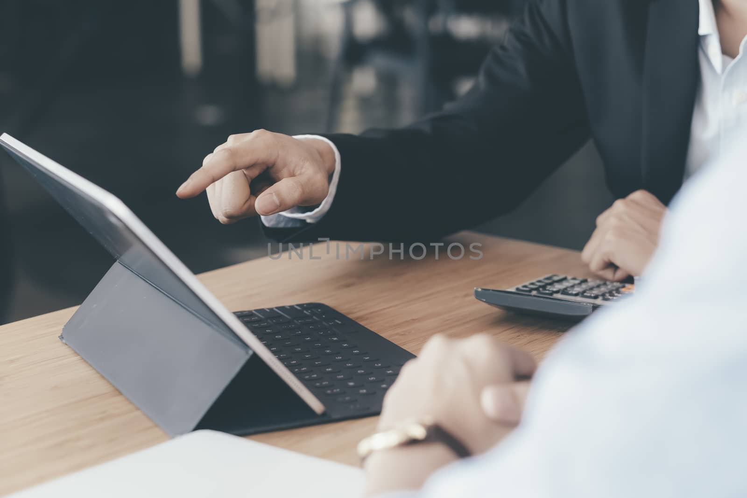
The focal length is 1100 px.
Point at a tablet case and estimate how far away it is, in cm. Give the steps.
Location: (179, 362)
Endpoints: (80, 308), (320, 423)
Apparent size = sqrt((320 - 80)**2 + (423 - 308)**2) = 266 px
True size ~ 20.9 cm
Depth = focal length * true size / apparent size = 1100 * 20.9 / 266 = 86.4 cm
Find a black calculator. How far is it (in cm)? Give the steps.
Location: (556, 296)
Endpoints: (477, 298), (633, 292)
Apparent size = sqrt((633 - 477)**2 + (298 - 292)**2) = 156 px
True size ~ 14.8 cm
Depth = focal length * true size / apparent size = 1100 * 14.8 / 156 = 104.4 cm
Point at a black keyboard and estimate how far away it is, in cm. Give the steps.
Location: (330, 354)
Endpoints: (237, 311), (388, 388)
Apparent size = sqrt((388 - 237)**2 + (388 - 311)**2) = 169 px
True size ~ 14.6 cm
Depth = focal length * true size / apparent size = 1100 * 14.6 / 169 = 95.0 cm
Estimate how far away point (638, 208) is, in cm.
119.4
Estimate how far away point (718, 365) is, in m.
0.612
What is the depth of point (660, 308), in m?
0.622
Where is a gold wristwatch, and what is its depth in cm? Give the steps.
Location: (410, 438)
Endpoints: (358, 444), (458, 440)
Apparent size = sqrt((458 - 358)**2 + (444 - 440)**2) = 100 px
True size ~ 6.6 cm
Depth = focal length * true size / apparent size = 1100 * 6.6 / 100 = 72.6 cm
